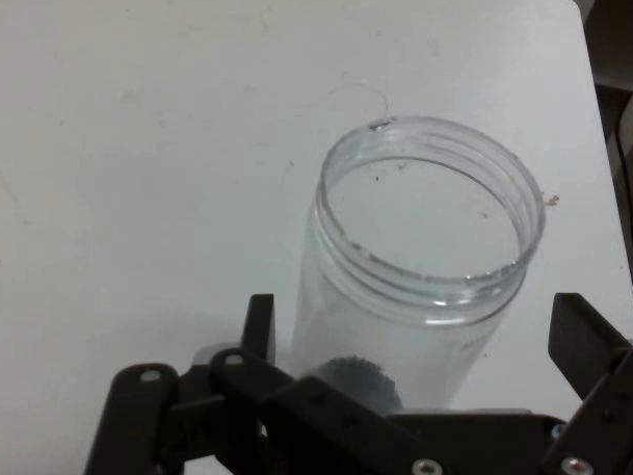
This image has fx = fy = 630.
Estimate depth: the spot at pixel [10, 223]. In cm, please. A rough figure will do. Leave out the unit.
37
Of the spot at pixel [55, 425] and the spot at pixel [32, 59], which one is farther from the camera?
spot at pixel [32, 59]
What is the distance between the camera and the spot at pixel [0, 131] in cm? A rough figure will do. Leave out the unit.
42
how far apart the spot at pixel [0, 131] and the spot at pixel [280, 299]
In cm, please. A rough figure will do. Leave out the unit.
22
Let me know the depth of the spot at pixel [280, 299]. In cm, please. A rough figure will do. Leave out the unit.
35
What's the length of the vector from the spot at pixel [55, 425] to the spot at pixel [32, 59] in cm? A rough figure will do. Leave out the unit.
29
How far does the camera sit from the spot at pixel [622, 86] in cm? A rough figure will do. Leave out the unit.
105
What is the distance between the camera and the spot at pixel [291, 64] in cm? A rough figure will do. Leave out the unit.
48
